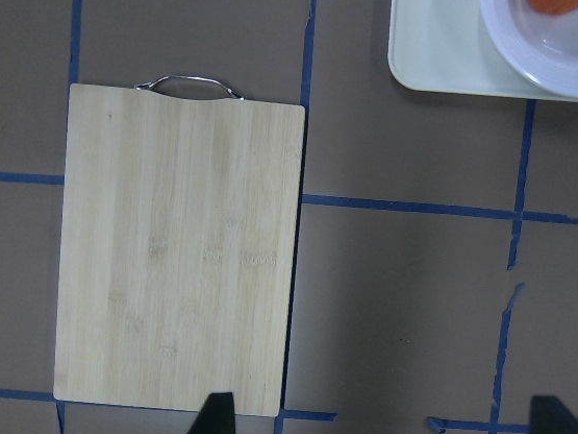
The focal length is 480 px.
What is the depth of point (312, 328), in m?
0.53
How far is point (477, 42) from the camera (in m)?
0.51
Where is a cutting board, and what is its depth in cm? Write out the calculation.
Location: (180, 187)
Edges: (164, 407), (187, 100)
Size in pixels = √((187 − 164)² + (407 − 100)²) = 308 px
Real size ≈ 32.7 cm
Depth = focal length × real size / size in pixels = 480 × 32.7 / 308 = 51.0 cm
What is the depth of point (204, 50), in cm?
50.4
